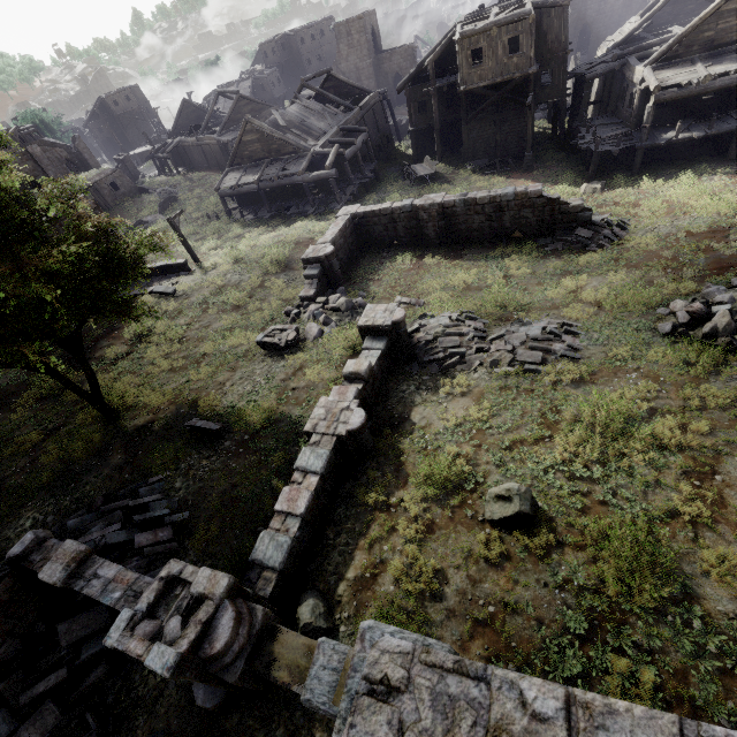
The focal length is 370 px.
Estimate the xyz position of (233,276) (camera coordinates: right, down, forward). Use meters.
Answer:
(-8.02, -5.43, 21.84)

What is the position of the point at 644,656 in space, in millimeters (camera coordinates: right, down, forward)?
(4105, 4293, 5484)

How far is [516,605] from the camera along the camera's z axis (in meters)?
6.65

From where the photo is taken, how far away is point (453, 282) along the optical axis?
1717 centimetres

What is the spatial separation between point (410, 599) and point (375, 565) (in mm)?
1040

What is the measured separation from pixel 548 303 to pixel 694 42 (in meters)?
19.8

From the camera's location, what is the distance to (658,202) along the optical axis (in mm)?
18906

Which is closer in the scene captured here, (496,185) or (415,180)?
(496,185)

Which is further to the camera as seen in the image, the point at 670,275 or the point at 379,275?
the point at 379,275

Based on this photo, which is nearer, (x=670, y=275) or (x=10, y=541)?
(x=10, y=541)

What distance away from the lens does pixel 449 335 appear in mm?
13680

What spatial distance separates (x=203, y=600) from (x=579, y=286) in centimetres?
1596

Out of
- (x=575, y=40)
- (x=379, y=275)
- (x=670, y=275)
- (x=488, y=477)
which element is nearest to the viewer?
(x=488, y=477)

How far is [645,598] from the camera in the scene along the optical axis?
595 centimetres

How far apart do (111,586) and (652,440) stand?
1158cm

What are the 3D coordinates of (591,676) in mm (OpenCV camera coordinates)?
(3349, 4630, 5539)

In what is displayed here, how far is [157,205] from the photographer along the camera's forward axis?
36312mm

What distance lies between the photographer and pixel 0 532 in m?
11.0

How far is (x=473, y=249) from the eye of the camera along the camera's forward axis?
19750 millimetres

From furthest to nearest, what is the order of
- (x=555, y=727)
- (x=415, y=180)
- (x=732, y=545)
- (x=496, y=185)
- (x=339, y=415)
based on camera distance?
(x=415, y=180)
(x=496, y=185)
(x=339, y=415)
(x=732, y=545)
(x=555, y=727)

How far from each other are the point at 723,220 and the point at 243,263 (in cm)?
2416

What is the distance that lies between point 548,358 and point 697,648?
25.3 ft

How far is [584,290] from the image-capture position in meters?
14.6
